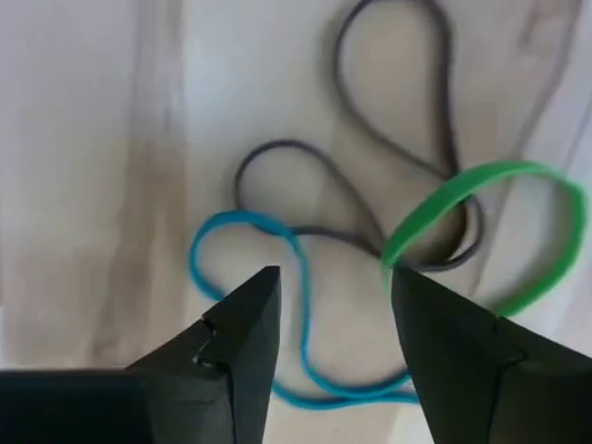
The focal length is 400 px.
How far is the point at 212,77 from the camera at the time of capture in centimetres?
10.6

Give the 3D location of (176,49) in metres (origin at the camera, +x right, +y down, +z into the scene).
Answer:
(-0.031, -0.044, 0.104)

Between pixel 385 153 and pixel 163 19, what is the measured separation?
6.7 centimetres

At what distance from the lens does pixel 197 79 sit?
0.348 ft

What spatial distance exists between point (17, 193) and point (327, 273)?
0.091m

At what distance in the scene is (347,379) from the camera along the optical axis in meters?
0.135

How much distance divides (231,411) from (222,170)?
0.068 metres

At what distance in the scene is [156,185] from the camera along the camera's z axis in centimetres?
11.4

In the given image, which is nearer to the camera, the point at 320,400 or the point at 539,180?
the point at 539,180

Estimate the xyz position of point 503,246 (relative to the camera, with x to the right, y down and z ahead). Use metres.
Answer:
(0.064, 0.007, 0.121)

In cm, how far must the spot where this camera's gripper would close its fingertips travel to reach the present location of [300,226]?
2.3

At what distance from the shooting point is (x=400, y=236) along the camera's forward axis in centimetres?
11.8

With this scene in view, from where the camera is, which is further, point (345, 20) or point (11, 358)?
point (11, 358)

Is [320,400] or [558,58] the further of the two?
[320,400]

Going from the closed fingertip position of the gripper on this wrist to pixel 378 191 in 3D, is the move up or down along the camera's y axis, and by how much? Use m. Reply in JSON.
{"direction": "up", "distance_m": 0.027}

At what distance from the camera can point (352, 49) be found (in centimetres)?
10.4

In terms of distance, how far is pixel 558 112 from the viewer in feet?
0.360

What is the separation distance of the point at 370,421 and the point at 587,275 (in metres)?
0.087

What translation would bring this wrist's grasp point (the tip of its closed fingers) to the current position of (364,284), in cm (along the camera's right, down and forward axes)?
(0.8, 0.1, 1.6)

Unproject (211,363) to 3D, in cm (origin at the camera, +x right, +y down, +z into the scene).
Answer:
(-1.3, 2.2, 6.2)

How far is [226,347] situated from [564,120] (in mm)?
109

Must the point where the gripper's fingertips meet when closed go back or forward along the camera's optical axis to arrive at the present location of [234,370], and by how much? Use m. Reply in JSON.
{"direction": "back", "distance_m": 0.045}

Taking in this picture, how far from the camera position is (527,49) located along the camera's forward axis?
105mm

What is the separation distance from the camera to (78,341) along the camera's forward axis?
129 millimetres

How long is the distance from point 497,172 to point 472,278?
3.5 cm
